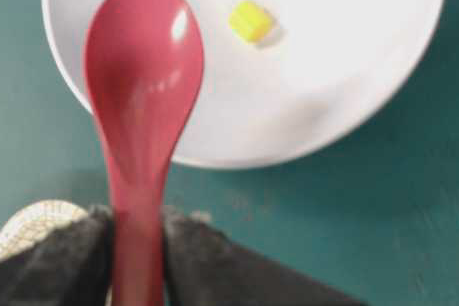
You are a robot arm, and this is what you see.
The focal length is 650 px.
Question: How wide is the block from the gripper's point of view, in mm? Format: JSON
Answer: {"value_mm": 18}

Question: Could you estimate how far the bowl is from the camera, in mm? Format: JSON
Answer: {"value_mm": 258}

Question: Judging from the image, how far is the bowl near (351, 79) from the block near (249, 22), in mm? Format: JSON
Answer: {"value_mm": 50}

